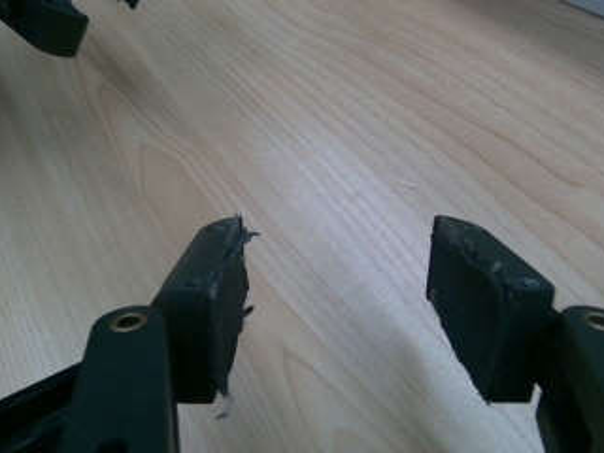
Give the depth of the spot at pixel <535, 133> relative to the camera. (Unit: centimetres) Answer: 17.3 centimeters
Is the spot at pixel <429, 19> out past 50 centimeters from the camera? (Y/N) Answer: N
For this image, determine the depth of the spot at pixel <74, 184>. (Unit: centimetres) Answer: 20.1 centimeters
In this photo, does the spot at pixel <110, 151> lie less than 30 centimeters from the point the shot was taken from? (Y/N) Answer: Y
Camera-to-spot at pixel <248, 251> range? (Unit: centimetres) Answer: 16.7 centimeters
From the spot at pixel <110, 151>, how far is the spot at pixel <404, 131>? (Unit: centimetres) Answer: 14.5 centimeters
